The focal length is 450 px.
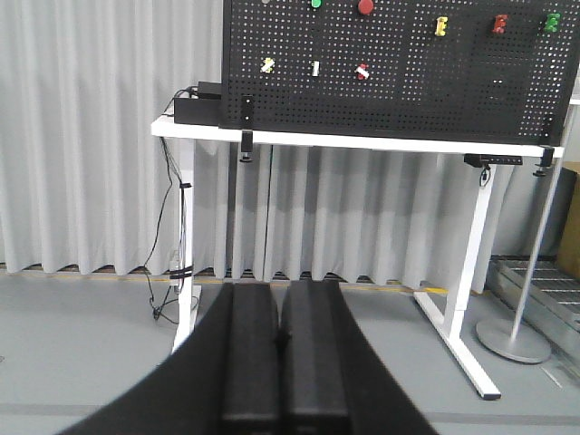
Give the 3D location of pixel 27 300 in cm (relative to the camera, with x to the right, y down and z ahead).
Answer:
(-103.6, 42.1, 184.6)

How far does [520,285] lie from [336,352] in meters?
2.232

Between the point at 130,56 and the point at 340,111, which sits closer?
the point at 340,111

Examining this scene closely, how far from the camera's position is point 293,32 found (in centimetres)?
114.7

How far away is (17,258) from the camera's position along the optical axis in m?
1.993

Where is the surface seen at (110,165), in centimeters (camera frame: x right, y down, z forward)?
(-73.0, -14.1, 192.7)

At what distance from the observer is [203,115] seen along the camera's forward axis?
1230 millimetres

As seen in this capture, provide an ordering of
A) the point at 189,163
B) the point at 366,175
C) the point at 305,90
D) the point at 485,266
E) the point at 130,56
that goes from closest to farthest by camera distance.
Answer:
the point at 305,90 → the point at 189,163 → the point at 130,56 → the point at 366,175 → the point at 485,266

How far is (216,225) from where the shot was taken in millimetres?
2030

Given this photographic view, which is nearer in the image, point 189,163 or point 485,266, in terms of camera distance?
point 189,163

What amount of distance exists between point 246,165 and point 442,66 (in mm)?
950

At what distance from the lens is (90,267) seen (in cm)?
205.8

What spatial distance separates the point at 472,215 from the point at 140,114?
1.382m

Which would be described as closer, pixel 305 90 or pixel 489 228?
pixel 305 90

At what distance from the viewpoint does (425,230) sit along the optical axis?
2091mm

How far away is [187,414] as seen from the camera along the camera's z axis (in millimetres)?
68

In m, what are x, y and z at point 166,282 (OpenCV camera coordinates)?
(-0.527, 0.392, 2.078)

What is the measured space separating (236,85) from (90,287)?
1.282 m

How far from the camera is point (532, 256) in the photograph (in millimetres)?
1715

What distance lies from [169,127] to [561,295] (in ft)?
5.591

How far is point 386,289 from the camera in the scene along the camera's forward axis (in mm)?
2173

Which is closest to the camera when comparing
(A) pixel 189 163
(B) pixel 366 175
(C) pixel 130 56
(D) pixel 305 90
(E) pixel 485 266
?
(D) pixel 305 90

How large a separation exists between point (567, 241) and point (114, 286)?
2.063m
